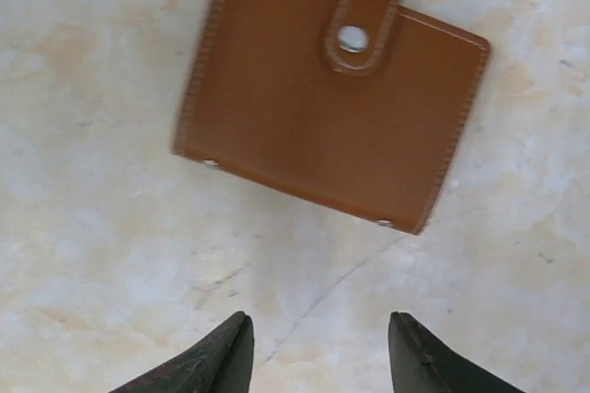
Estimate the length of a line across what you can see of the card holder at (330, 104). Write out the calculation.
Physical size ≈ 10.7 cm
Edges: (198, 41), (461, 132)
Size in the image = sqrt((461 - 198)^2 + (132 - 41)^2) = 278 px
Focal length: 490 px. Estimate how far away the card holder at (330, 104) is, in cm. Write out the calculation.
Distance from the camera = focal length * physical size / size in the image = 490 * 10.7 / 278 = 18.9 cm
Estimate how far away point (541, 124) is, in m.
0.205
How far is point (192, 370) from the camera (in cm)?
9.6
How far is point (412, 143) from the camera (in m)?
0.195
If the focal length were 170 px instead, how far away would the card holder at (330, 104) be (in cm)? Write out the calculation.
Distance from the camera = focal length * physical size / size in the image = 170 * 10.7 / 278 = 6.5 cm
